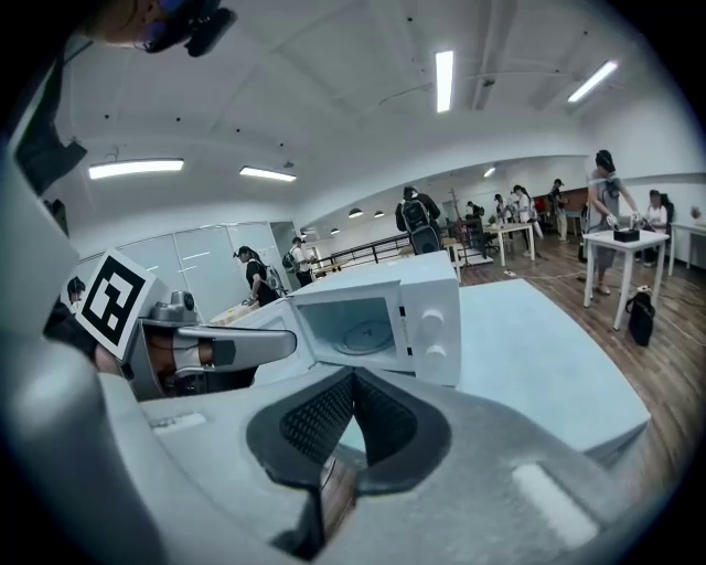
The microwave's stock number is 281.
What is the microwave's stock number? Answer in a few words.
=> Stock number 281
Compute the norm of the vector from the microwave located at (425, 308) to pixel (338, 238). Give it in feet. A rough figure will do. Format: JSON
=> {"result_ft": 17}
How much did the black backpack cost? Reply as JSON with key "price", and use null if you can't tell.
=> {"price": null}
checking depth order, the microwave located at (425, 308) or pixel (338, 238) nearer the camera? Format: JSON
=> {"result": "microwave located at (425, 308)"}
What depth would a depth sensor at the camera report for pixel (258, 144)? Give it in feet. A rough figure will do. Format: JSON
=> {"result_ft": 8}
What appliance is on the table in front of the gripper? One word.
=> Microwave
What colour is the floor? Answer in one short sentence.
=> The floor is brown.
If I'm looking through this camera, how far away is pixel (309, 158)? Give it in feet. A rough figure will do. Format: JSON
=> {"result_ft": 11}
